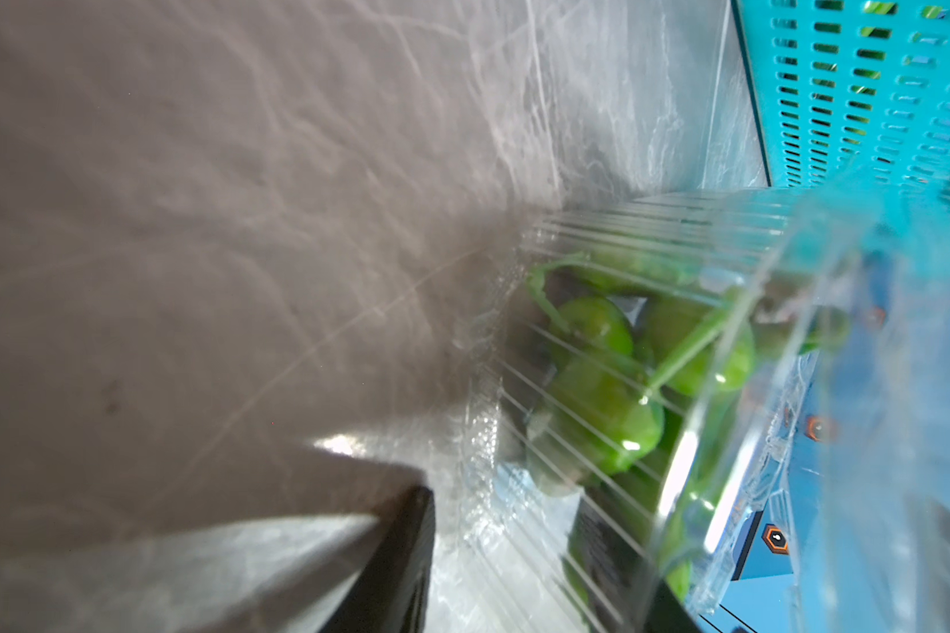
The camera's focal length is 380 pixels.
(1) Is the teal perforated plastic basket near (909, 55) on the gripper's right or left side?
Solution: right
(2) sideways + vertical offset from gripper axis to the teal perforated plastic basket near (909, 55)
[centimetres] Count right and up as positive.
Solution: [12.9, 9.5]
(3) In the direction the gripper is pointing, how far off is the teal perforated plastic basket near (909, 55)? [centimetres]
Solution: 8.1
